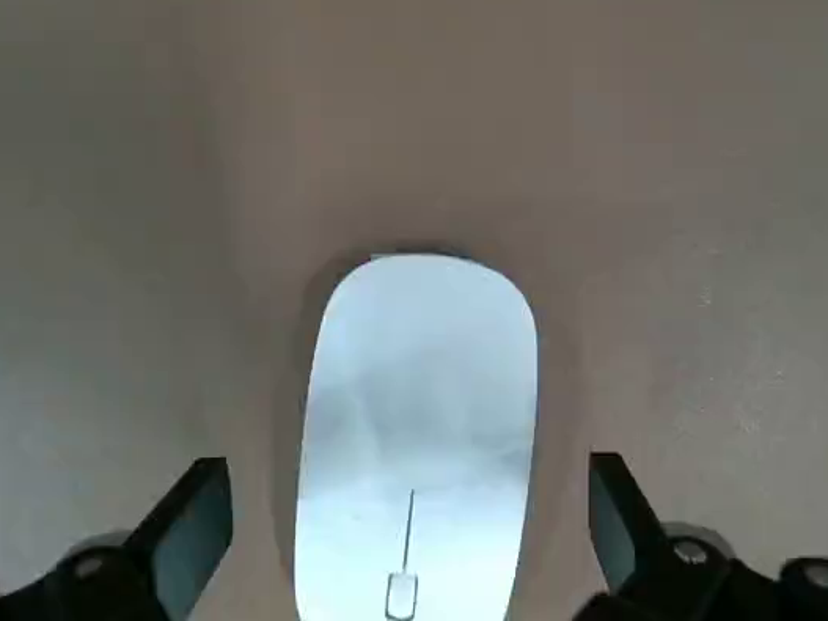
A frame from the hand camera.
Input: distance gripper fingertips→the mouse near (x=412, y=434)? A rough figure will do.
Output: 7 millimetres
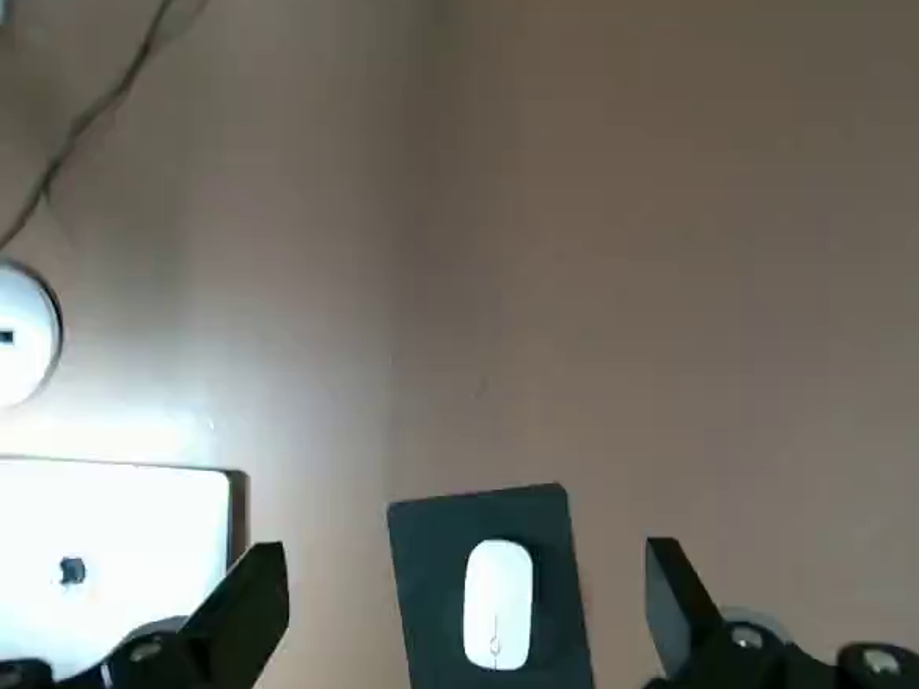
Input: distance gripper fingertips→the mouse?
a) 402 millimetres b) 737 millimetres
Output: a) 402 millimetres
